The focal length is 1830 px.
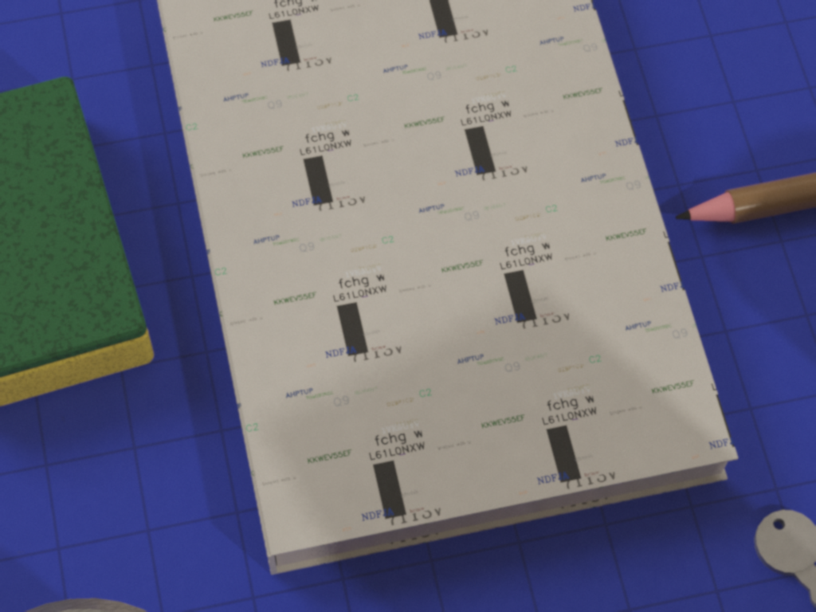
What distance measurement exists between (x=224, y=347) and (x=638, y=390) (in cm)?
14.1

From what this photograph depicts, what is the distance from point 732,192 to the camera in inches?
25.22

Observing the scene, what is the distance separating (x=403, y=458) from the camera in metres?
0.587

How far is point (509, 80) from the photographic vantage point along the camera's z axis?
648 millimetres

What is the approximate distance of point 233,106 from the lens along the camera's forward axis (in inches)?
25.24

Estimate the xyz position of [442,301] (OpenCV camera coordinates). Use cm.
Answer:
(1.2, -0.1, 61.1)

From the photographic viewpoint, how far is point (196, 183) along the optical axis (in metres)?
0.629

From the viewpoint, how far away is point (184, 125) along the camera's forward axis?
2.095 feet

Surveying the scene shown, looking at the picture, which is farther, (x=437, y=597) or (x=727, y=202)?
(x=727, y=202)

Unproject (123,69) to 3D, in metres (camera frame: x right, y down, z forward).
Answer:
(-0.104, -0.086, 0.670)

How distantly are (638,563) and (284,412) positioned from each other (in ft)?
0.410

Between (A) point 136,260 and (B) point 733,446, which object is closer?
(B) point 733,446

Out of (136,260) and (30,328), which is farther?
(136,260)

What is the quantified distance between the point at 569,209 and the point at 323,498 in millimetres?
133

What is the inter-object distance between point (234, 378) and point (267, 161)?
0.081 meters

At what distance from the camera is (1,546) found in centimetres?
59.3

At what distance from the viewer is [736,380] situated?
623mm
